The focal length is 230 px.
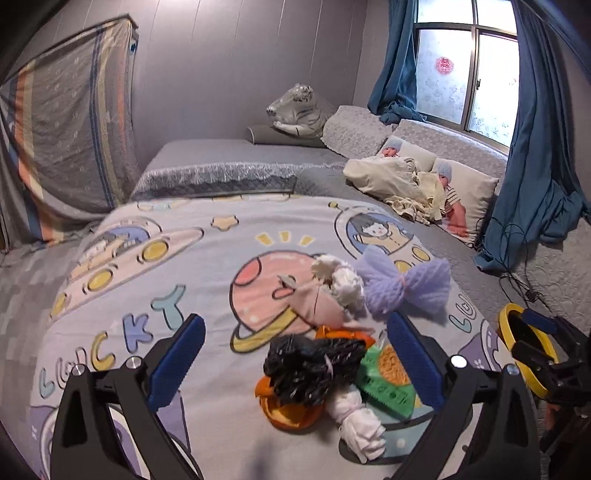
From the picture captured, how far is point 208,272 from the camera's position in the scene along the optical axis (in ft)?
0.991

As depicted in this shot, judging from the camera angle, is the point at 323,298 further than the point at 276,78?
No

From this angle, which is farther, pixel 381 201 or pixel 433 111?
pixel 433 111

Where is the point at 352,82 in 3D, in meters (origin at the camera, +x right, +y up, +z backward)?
(0.626, 1.864, -1.952)

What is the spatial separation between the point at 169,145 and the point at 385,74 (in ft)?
6.129

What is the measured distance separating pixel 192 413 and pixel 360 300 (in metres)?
0.229

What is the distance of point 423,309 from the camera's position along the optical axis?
0.966 ft

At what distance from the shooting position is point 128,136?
1180 mm

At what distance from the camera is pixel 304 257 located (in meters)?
0.363

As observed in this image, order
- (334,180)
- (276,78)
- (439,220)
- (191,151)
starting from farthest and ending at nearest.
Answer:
(276,78) → (191,151) → (334,180) → (439,220)

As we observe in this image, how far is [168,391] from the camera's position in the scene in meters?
0.064

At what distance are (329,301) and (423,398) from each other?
188mm

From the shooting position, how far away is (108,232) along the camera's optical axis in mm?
341

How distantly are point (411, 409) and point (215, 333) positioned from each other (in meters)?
0.219

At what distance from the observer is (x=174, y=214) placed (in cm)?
41.6

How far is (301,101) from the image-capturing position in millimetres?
1687

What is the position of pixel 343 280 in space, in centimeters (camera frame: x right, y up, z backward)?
(5.9, -3.6, -27.6)

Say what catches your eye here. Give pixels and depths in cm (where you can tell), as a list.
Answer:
- fluffy lilac mesh pouf [406, 286]
- pale pink paper wrapper [318, 308]: 25.2 cm
- crinkled glossy black bag [310, 366]: 14.6 cm
- twisted white plastic bag [357, 421]: 13.8 cm
- cartoon space-print bedspread [148, 259]: 30.1 cm
- crumpled white tissue wad [344, 281]: 27.4 cm
